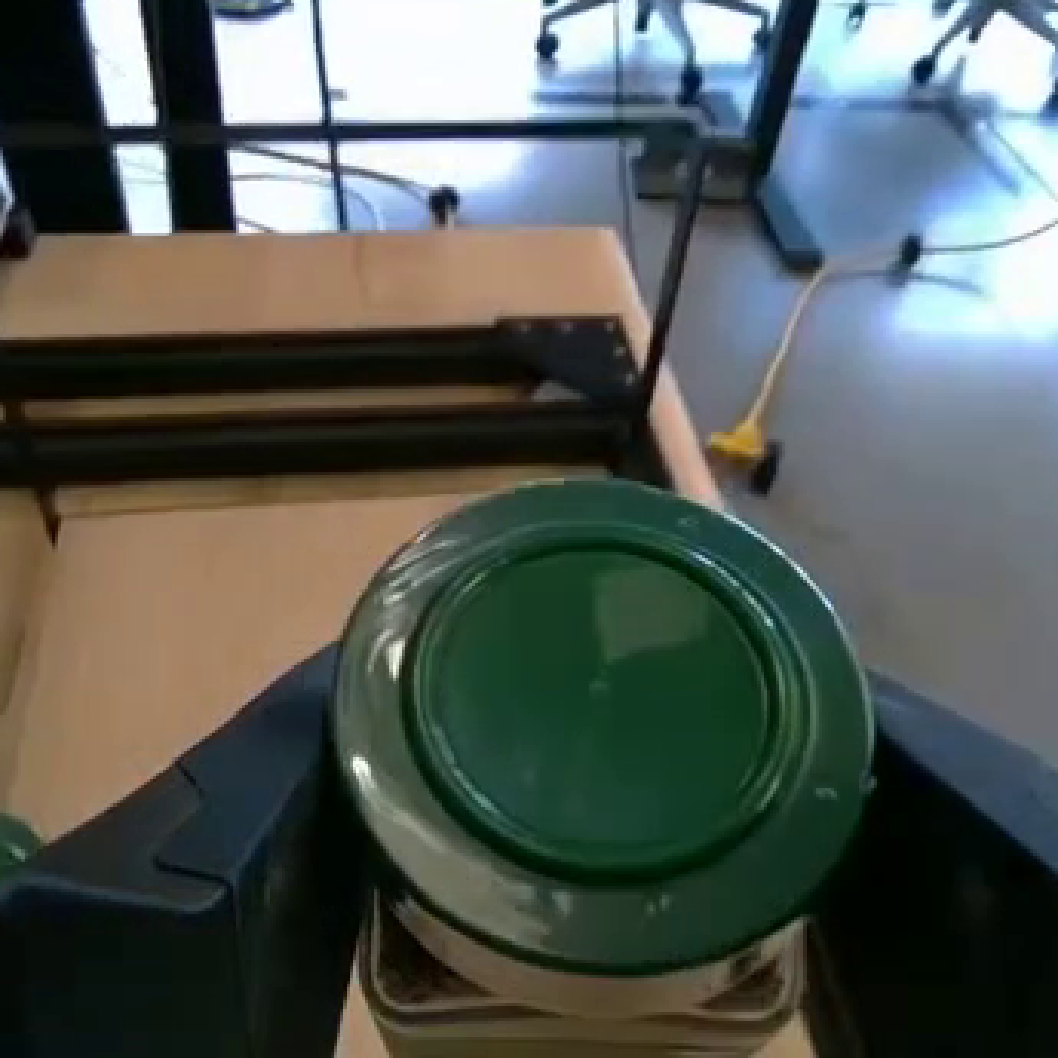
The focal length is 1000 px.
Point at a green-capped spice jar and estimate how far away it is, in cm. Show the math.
Location: (605, 725)
Edge pixels: (365, 822), (857, 669)
Size in pixels = sqrt((857 - 365)**2 + (822 - 669)**2) = 515 px
True size ~ 4.1 cm
Distance = focal length * true size / size in pixels = 1000 * 4.1 / 515 = 8.0 cm
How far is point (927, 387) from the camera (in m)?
1.743
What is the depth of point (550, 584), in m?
0.085
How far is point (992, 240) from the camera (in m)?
2.093
